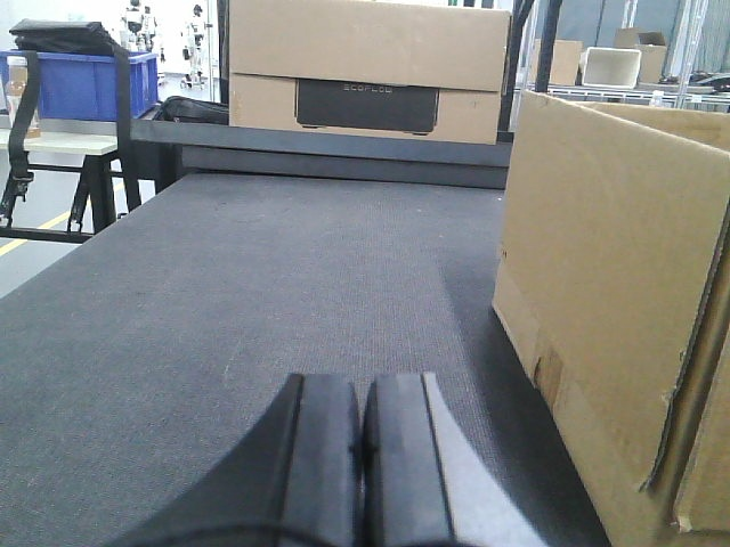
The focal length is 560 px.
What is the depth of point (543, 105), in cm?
41.4
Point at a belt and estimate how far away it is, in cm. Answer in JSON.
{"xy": [251, 285], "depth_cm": 57.6}
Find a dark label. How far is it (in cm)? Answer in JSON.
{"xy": [367, 107], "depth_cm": 111.6}
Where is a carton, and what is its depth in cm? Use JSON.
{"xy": [615, 285], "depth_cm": 28.3}
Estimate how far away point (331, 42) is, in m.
1.07
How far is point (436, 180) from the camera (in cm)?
111.1
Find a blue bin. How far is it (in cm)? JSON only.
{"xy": [80, 83], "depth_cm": 136.6}
